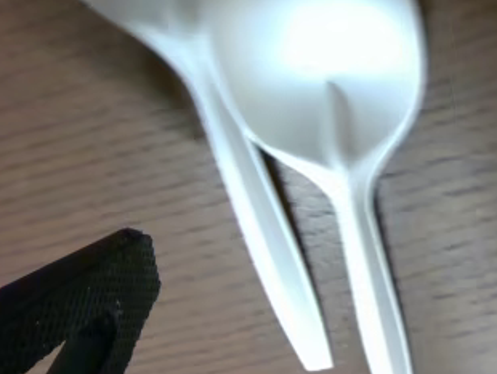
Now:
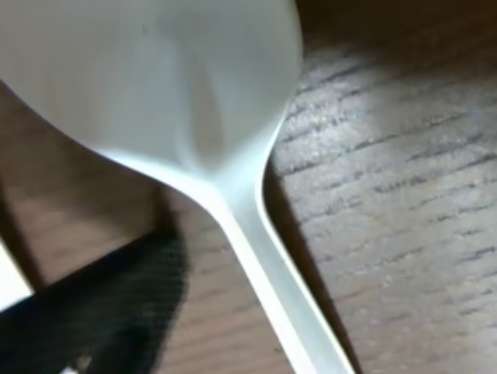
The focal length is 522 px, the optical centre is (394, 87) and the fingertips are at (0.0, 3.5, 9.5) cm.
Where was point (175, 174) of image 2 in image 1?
[318, 170]
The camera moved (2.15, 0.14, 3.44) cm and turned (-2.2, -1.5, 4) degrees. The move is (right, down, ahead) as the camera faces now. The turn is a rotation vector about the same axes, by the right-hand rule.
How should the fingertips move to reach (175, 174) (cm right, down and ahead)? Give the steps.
In image 1: (318, 170)
Lens distortion: small
Without the rotation = (318, 170) rotated by (2.2, 1.5, -4) degrees = (337, 154)
Disparity in x = 337 − 175 = 162 px
Pixels from centre = 337 − 394 = -57 px
Depth = (focal length × move right − pixels from centre × move ahead) ÷ disparity = (522 × 2.15 − (-57) × 3.44) ÷ 162 = (1122.3 − (-196.08)) ÷ 162 = 1318.38 ÷ 162 = 8.1 cm
Right of the camera = (x − centre x) × depth ÷ focal length = (175 − 394) × 8.1 ÷ 522 = -3.4 cm
Down from the camera = (y − centre y) × depth ÷ focal length = (174 − 87) × 8.1 ÷ 522 = 1.3 cm
Offset = (right, down, depth) − fingertips = (-3.4, 1.3, 8.1) − (0.0, 3.5, 9.5) = (-3.4, -2.2, -1.4) cm
Between the fingers? no
